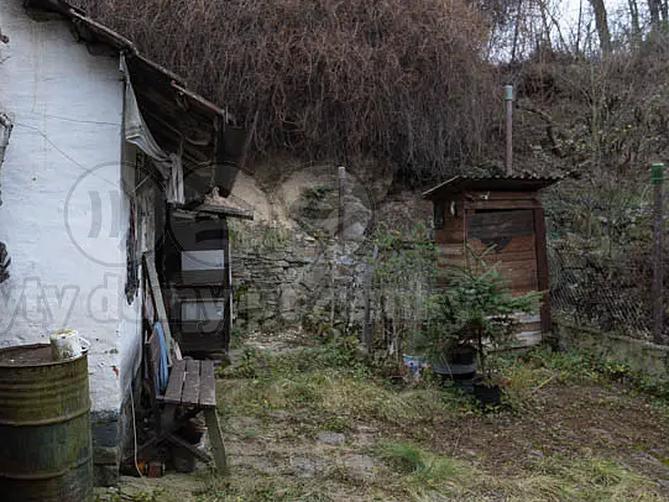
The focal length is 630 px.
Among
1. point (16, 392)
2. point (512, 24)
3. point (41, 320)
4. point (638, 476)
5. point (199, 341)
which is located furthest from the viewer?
point (512, 24)

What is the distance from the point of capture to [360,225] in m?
12.1

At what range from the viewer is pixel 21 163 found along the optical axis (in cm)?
443

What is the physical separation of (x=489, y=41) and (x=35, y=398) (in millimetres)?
13289

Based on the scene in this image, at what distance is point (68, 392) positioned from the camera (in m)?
3.93

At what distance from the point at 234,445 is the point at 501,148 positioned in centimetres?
984

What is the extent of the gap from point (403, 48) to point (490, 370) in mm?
6290

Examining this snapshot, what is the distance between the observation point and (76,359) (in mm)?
4008

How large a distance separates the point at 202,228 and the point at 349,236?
3.66 m

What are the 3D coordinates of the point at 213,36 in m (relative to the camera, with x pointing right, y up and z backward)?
(-2.13, 3.73, -10.75)

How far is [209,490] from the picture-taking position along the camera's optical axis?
479 centimetres

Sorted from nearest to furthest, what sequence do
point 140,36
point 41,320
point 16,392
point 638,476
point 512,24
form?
point 16,392 < point 41,320 < point 638,476 < point 140,36 < point 512,24

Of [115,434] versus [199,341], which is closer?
[115,434]

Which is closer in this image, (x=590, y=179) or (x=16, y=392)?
(x=16, y=392)

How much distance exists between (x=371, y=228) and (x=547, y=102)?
19.5 feet

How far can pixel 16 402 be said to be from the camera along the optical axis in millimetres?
3729

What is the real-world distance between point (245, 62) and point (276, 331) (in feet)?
15.4

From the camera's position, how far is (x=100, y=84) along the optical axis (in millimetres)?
4527

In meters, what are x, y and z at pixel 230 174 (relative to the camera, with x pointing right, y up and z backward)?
(-1.32, 0.95, -7.76)

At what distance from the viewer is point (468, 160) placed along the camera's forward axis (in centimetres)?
1308

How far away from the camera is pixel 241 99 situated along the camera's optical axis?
36.3 ft

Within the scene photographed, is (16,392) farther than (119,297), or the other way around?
(119,297)

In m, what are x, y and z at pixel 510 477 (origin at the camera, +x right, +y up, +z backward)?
(1.40, -1.88, -5.60)
